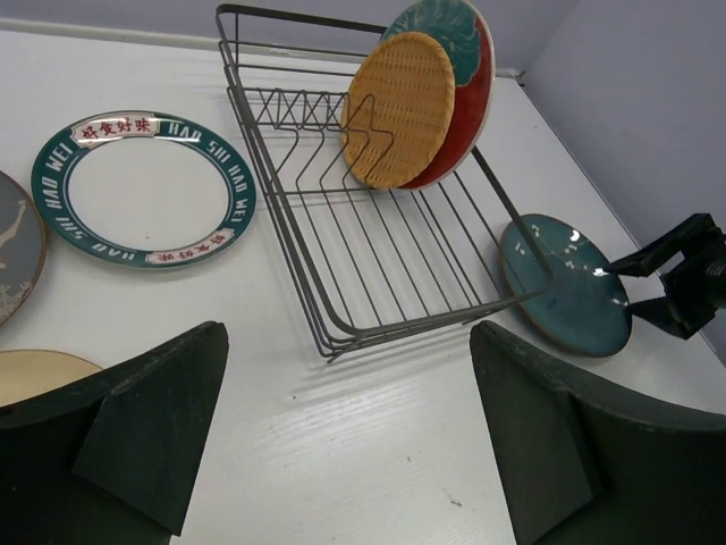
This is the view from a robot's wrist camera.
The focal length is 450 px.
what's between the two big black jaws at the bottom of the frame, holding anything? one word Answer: Nothing
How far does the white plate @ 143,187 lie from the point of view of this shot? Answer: It's roughly 17.5 inches from the lens.
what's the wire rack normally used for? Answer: It holds dishes upright so they can dry or be stored.
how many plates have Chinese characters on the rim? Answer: There is one plate with Chinese characters on its rim.
